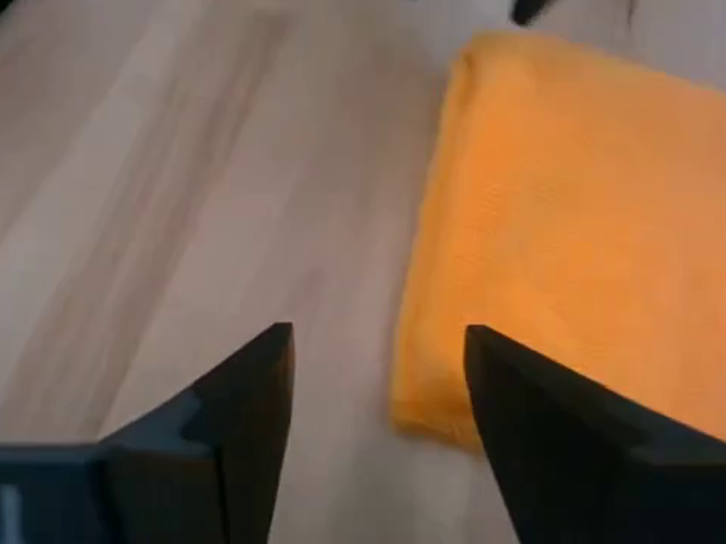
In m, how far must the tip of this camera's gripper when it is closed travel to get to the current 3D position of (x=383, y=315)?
0.038

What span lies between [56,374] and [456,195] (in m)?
0.126

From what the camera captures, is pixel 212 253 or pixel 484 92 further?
pixel 484 92

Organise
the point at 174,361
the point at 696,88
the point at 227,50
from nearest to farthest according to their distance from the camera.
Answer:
the point at 174,361 < the point at 227,50 < the point at 696,88

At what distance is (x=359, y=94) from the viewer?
18.3 centimetres

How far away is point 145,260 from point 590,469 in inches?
4.70

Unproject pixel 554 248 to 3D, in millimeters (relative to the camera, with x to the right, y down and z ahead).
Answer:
(61, -8, 162)

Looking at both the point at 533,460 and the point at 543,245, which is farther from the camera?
the point at 543,245

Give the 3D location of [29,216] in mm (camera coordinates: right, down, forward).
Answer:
(-95, -16, 133)

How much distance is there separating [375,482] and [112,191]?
112 mm

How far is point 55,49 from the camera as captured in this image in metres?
0.160

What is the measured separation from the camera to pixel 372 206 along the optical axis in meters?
0.163

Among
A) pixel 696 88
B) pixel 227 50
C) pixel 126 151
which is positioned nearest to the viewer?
pixel 126 151

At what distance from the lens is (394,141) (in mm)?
177

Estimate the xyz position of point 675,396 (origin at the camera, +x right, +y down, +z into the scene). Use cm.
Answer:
(9.2, 3.7, 15.1)

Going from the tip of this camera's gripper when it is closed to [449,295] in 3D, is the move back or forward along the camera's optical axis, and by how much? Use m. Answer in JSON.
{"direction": "forward", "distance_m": 0.036}

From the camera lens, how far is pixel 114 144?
0.149m

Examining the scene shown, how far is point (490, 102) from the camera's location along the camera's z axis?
18.1 centimetres

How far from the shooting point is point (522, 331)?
147 mm

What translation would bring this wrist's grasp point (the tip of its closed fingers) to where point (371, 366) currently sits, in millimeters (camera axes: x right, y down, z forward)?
(0, 8, 30)

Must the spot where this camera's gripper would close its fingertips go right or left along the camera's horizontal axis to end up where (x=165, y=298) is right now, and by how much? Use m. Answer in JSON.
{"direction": "left", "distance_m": 0.057}

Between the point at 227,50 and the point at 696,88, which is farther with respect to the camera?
the point at 696,88

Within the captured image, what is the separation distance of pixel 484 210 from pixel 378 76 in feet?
0.229

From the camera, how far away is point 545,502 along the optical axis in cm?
7.5

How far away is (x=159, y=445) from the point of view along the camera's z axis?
0.196 feet

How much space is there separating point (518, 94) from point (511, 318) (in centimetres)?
8.9

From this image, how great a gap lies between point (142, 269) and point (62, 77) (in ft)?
0.253
